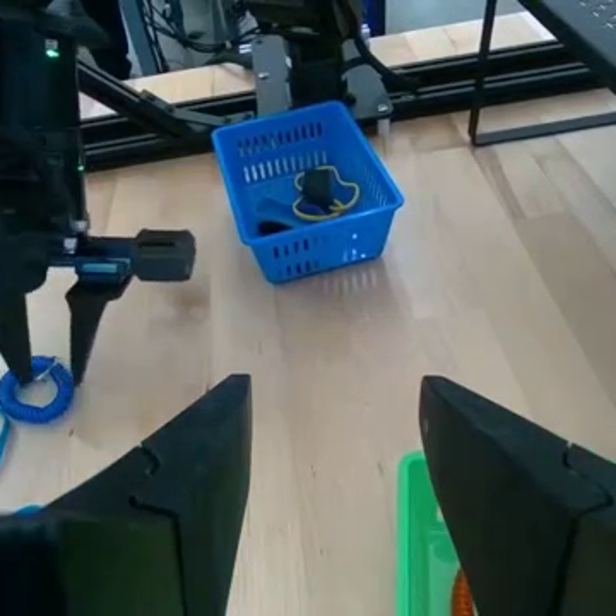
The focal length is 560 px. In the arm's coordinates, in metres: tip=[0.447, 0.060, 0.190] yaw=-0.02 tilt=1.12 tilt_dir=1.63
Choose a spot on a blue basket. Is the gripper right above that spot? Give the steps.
Blue basket: at (310, 189)
Where the gripper would land: below the picture
Gap right in the picture ~ -0.021 m
Gap up in the picture ~ 0.315 m
Picture right, in the arm's axes = (cos(yaw), sin(yaw)) = (cos(-0.02), sin(-0.02)) = (1.000, -0.020)
Picture up, in the arm's axes = (-sin(yaw), cos(yaw)) = (0.020, 1.000)
Move = gap right * picture right + gap up * picture up = -0.021 * (1.000, -0.020) + 0.315 * (0.020, 1.000) = (-0.015, 0.315) m
Target = tip + move = (0.447, 0.060) + (-0.015, 0.315) = (0.432, 0.375) m
Distance to move = sqrt((-0.015)**2 + 0.315**2) = 0.315 m
Lined up (within 0.02 m)? 0.315 >= 0.02, so no
